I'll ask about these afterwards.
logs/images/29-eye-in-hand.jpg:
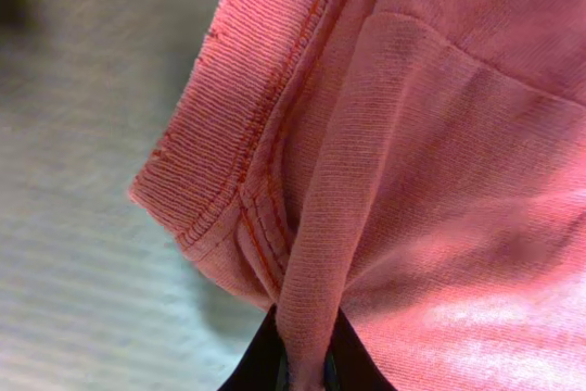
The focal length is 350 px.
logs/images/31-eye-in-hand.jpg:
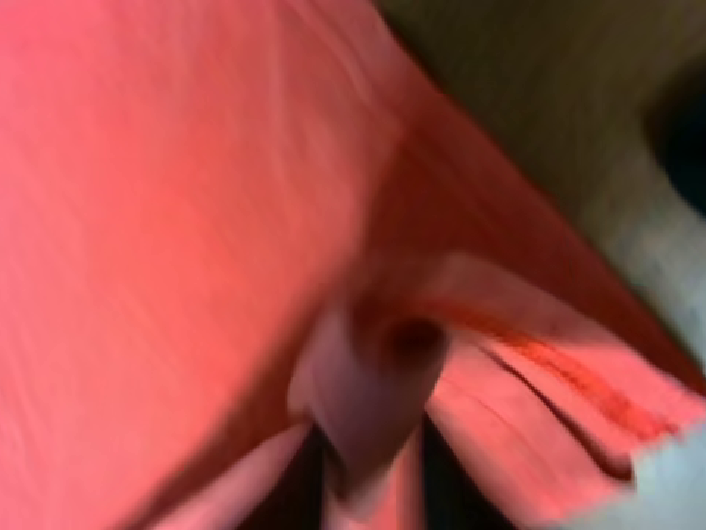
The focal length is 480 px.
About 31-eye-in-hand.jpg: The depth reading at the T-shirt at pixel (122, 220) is 21.9 cm.
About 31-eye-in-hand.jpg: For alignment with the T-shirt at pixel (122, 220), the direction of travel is left.
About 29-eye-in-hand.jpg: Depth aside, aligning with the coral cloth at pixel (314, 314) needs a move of 0.3 cm right and 1.5 cm up.
